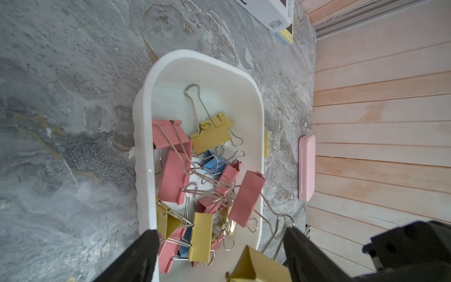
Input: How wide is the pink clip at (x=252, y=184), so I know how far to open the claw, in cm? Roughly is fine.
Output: 2 centimetres
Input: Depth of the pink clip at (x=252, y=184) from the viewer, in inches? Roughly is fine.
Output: 7 inches, roughly.
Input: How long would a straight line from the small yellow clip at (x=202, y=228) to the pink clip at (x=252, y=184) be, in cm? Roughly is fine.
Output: Roughly 9 centimetres in a straight line.
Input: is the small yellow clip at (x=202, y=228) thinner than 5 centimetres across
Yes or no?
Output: Yes
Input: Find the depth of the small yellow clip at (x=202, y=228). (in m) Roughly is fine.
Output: Looks like 0.20 metres.
